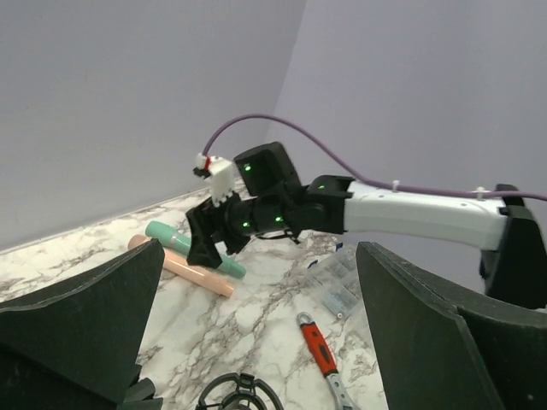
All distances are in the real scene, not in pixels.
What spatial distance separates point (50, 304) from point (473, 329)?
0.09 metres

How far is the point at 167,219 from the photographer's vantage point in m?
0.81

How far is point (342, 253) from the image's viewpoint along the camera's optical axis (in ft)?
2.78

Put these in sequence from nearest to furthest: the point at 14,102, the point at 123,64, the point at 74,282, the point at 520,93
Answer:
the point at 74,282 < the point at 14,102 < the point at 123,64 < the point at 520,93

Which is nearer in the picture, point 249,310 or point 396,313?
point 396,313

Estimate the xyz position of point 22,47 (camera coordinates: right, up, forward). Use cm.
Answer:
(-35.7, 22.8, 46.7)

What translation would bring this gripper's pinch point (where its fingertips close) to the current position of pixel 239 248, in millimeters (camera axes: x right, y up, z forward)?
(-52, -45, 398)

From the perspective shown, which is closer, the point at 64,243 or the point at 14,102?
the point at 14,102

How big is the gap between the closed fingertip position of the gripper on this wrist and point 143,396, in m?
0.23

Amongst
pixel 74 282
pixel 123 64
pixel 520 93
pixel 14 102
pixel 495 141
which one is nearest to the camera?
pixel 74 282

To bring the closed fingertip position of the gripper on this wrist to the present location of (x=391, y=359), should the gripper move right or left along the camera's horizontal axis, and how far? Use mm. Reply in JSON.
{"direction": "right", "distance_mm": 44}

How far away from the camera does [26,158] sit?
0.56m

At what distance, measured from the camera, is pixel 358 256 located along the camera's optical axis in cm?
14.7

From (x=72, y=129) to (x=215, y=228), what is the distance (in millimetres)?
323

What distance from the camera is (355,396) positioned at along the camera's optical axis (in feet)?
1.94

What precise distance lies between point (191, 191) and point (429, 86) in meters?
0.64

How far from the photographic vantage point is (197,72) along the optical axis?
28.07 inches

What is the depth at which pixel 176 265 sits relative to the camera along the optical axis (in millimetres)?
670

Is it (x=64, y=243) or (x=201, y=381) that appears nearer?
(x=201, y=381)

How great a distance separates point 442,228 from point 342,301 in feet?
1.28

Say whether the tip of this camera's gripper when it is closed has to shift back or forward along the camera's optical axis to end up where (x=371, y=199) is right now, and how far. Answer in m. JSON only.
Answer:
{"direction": "forward", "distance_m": 0.258}

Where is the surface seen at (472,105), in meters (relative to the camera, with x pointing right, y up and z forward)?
(0.402, 0.212, 0.678)

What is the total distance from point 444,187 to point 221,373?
61.1cm

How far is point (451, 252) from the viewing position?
2.603 ft

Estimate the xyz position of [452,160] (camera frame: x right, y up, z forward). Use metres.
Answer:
(0.390, 0.108, 0.734)

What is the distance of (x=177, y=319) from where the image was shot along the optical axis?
1.997 ft

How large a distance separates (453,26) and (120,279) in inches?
30.90
